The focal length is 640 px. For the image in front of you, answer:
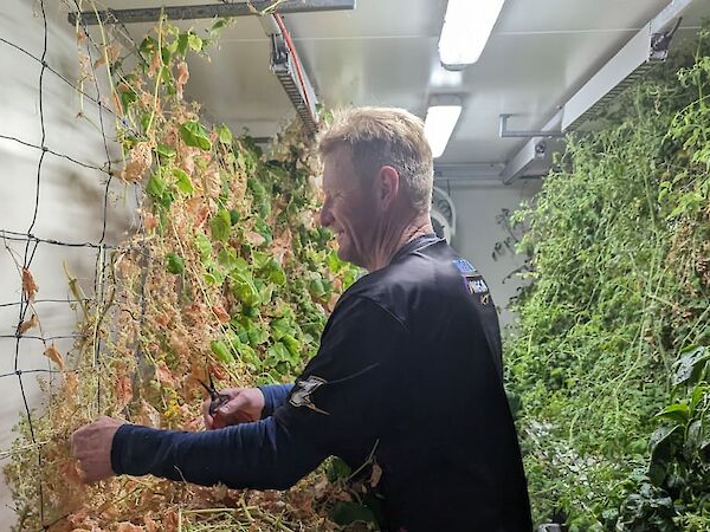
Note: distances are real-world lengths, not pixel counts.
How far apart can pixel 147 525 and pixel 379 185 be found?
0.77 metres

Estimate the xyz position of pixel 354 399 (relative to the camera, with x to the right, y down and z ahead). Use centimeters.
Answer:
(0, 21, 103)

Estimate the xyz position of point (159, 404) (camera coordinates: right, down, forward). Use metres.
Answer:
(-0.44, 0.31, 1.40)

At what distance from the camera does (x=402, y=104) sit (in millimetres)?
2818

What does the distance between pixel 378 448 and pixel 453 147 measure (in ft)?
9.62

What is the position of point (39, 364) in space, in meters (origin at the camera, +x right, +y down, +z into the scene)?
(-0.67, 0.21, 1.32)

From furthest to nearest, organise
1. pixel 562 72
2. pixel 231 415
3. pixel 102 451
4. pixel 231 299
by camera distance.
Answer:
pixel 562 72 > pixel 231 299 > pixel 231 415 > pixel 102 451

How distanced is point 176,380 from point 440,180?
3.24m

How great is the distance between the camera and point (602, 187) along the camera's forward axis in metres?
2.71

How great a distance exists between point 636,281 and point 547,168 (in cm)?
174

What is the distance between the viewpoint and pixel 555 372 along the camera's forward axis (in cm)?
273

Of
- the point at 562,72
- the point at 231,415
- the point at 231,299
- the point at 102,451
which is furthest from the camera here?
the point at 562,72

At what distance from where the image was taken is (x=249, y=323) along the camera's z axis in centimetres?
182

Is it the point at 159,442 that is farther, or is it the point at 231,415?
the point at 231,415

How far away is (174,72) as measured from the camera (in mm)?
1708

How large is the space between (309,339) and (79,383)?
1.11 meters

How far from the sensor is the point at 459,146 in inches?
149

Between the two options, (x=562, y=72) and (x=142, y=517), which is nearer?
(x=142, y=517)

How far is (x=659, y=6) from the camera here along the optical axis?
195 cm

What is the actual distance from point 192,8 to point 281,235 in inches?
37.9

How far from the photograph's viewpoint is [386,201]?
1.31 metres

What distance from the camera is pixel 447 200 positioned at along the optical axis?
438cm
